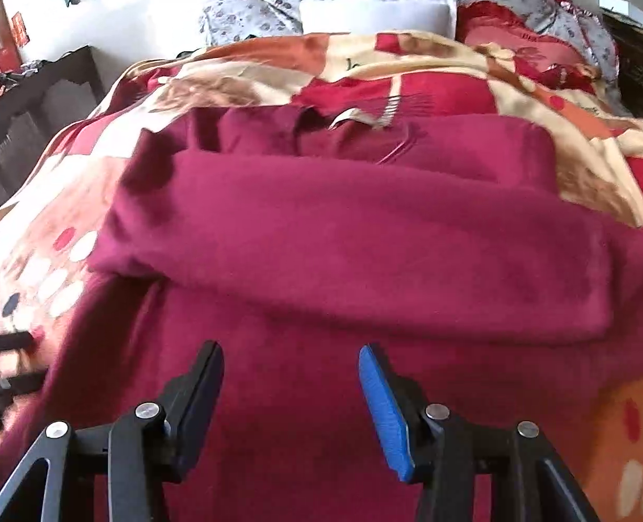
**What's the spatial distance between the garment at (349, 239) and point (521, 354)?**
That's roughly 11.1 centimeters.

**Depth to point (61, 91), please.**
Close to 116.8 centimeters.

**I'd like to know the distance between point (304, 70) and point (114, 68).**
About 155.3 centimeters.

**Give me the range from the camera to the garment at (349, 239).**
17.1 centimeters from the camera.

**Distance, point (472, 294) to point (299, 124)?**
Straight line: 20.4 centimeters.

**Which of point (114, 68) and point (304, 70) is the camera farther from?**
My answer is point (114, 68).

